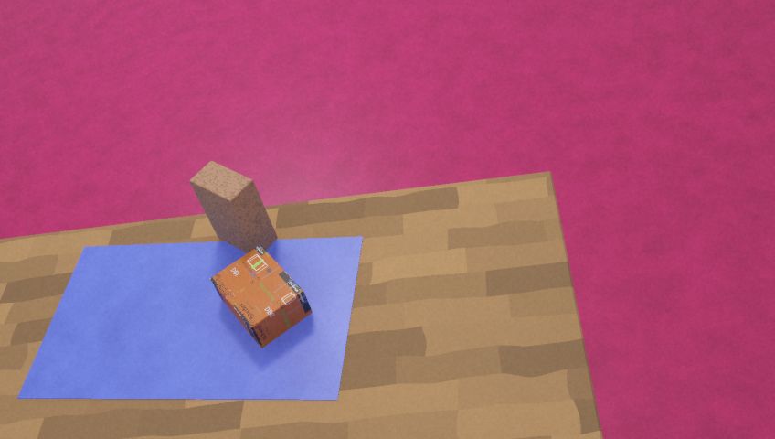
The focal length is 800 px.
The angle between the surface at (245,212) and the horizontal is 90 degrees.
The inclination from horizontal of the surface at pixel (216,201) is 90 degrees.
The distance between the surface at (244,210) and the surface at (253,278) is 7.6 cm.
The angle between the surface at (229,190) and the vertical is 90 degrees.
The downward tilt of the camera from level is 47 degrees.
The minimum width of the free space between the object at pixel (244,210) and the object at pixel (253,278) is 1.9 cm.
